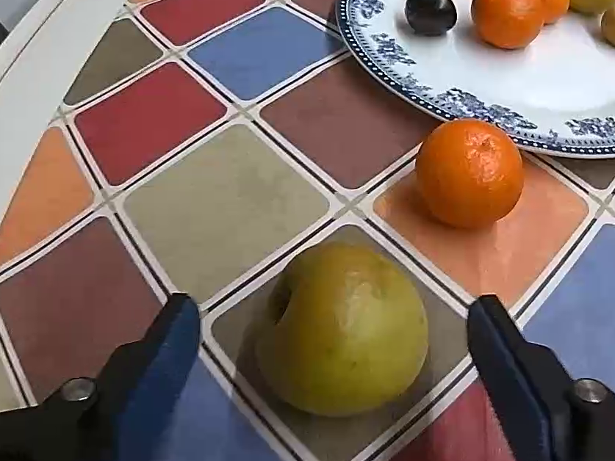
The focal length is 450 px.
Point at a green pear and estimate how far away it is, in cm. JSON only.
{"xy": [344, 335], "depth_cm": 10.4}
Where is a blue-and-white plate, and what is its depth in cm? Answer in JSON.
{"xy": [568, 94], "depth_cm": 20.3}
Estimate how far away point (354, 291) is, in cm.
11.0
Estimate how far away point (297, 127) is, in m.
0.203
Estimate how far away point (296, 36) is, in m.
0.246
